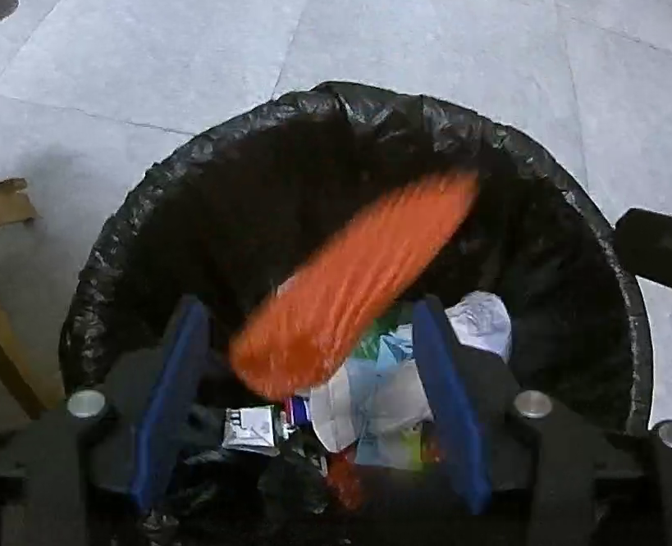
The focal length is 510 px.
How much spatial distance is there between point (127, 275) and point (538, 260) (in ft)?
0.910

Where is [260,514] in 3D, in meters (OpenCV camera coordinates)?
(-0.046, 0.158, 0.296)

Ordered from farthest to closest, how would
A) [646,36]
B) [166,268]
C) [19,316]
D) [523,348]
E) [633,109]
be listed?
[646,36], [633,109], [19,316], [523,348], [166,268]

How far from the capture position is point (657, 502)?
6.0 centimetres

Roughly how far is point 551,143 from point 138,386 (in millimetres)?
765

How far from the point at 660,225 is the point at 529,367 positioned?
0.272m

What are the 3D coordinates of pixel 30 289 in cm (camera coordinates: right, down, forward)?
(-38.4, 3.5, 55.7)

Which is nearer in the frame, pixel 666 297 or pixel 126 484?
pixel 126 484

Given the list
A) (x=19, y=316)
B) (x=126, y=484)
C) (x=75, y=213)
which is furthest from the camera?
(x=75, y=213)

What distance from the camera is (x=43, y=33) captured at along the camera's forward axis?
73.5 centimetres

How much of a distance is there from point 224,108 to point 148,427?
2.227ft

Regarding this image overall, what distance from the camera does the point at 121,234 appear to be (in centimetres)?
26.7

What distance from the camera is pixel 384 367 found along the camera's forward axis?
0.412m

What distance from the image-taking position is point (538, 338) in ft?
1.180

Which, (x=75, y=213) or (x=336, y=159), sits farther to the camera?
(x=75, y=213)

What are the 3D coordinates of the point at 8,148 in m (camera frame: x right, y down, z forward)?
(-0.500, -0.171, 0.634)

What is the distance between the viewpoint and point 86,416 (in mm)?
75

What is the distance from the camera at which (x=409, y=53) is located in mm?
770

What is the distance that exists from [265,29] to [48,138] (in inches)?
15.76

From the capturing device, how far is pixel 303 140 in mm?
320

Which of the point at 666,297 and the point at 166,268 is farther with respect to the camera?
the point at 666,297

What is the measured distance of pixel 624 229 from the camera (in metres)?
0.127

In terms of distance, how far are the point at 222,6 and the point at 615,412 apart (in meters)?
0.846
